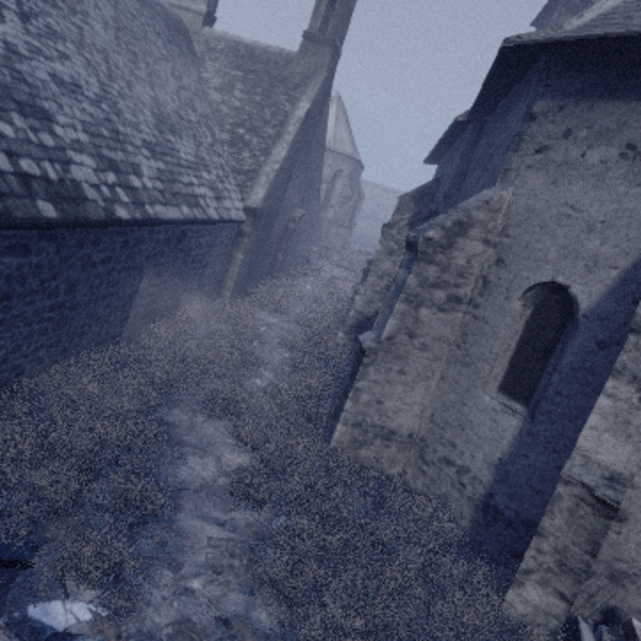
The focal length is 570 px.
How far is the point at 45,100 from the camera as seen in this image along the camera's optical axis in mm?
8333

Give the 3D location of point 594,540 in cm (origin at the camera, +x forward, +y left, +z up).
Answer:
(635, -286, -232)

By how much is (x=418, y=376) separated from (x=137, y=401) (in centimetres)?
459

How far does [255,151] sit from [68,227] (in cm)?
1189

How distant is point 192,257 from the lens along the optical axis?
13.6m

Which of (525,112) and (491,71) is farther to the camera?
(491,71)

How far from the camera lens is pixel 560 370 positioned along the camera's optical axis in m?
7.97

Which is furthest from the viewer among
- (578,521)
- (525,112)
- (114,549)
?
(525,112)

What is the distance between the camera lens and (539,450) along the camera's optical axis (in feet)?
26.4

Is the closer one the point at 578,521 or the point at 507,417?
the point at 578,521

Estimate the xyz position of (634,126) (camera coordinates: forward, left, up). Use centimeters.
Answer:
(762, -405, 254)

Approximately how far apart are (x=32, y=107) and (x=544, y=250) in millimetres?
7741

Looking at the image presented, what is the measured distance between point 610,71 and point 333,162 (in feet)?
122

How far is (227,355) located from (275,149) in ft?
30.3

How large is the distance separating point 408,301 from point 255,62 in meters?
16.1

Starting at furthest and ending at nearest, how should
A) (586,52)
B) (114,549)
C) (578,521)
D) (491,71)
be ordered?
(491,71) → (586,52) → (578,521) → (114,549)

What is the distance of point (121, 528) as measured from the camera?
5.77m

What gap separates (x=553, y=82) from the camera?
343 inches

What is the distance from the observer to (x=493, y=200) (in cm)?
889

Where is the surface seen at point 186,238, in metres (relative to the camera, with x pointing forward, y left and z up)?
(12.78, 3.11, 1.92)

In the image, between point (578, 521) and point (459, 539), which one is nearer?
point (578, 521)

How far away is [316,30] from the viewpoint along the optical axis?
2112 cm

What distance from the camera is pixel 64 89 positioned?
30.0 ft
